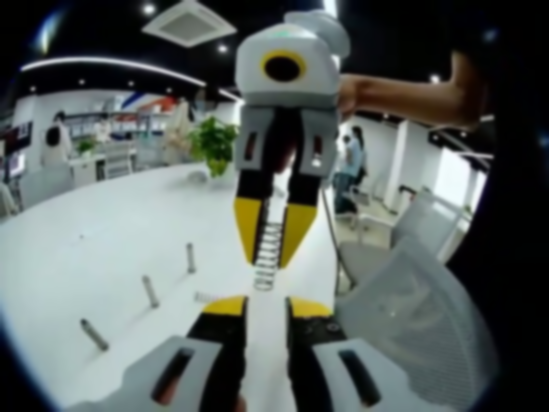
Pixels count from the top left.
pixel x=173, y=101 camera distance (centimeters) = 459
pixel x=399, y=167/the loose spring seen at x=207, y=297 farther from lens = pixel x=399, y=167
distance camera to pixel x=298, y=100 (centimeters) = 12
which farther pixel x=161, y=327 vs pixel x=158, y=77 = pixel x=158, y=77
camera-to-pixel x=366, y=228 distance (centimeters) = 266
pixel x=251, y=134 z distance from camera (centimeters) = 13
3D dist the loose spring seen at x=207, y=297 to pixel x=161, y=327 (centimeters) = 9
